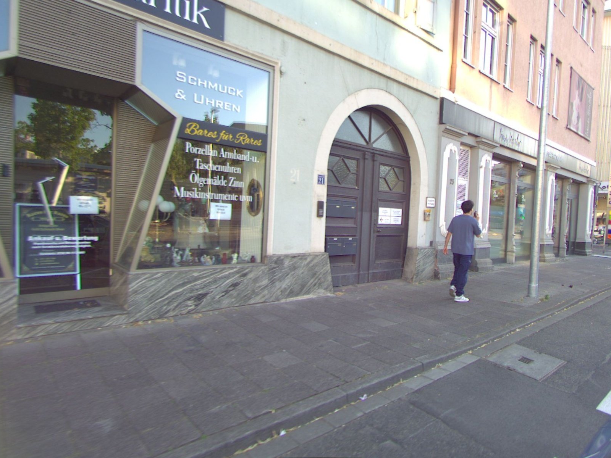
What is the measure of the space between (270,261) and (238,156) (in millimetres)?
1475

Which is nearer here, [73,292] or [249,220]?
[73,292]

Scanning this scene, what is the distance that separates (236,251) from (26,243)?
9.22 ft

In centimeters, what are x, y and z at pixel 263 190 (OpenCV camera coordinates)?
(-61, -55, 556)

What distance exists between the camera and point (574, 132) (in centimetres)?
1374

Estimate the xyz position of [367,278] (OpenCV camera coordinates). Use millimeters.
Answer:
(1203, 921, 7238)

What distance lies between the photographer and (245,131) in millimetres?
5127

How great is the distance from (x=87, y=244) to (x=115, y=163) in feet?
3.33

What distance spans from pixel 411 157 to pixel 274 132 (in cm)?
360

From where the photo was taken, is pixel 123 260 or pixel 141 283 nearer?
pixel 141 283

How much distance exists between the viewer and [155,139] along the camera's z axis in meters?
5.10

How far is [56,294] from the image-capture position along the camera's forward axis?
4656mm

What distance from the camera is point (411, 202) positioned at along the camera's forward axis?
7929 millimetres

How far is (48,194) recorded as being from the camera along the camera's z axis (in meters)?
4.48

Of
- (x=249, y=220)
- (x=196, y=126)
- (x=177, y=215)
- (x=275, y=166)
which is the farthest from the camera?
(x=177, y=215)

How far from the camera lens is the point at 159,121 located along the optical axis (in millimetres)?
5184

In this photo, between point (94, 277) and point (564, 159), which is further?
point (564, 159)

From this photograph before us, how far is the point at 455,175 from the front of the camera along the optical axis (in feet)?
27.3

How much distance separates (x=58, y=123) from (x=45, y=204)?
5.10 meters

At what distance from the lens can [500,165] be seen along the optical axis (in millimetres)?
12256

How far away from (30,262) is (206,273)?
2.02 meters

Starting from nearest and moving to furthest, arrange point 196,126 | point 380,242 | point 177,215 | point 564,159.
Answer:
point 196,126 → point 177,215 → point 380,242 → point 564,159

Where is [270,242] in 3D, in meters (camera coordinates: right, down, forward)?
(-0.51, 0.18, 5.54)
